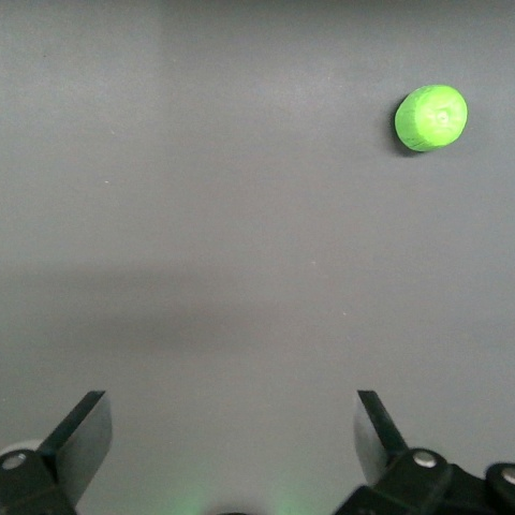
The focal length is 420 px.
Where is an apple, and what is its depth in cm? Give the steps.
Position in the image: (431, 116)
Endpoints: (394, 118), (467, 118)
Size in pixels = 467 − 394 = 73 px
True size ≈ 7.7 cm
Depth = focal length × true size / size in pixels = 420 × 7.7 / 73 = 44.3 cm
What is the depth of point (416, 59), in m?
0.490
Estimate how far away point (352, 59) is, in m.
0.490
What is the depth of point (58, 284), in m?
0.560
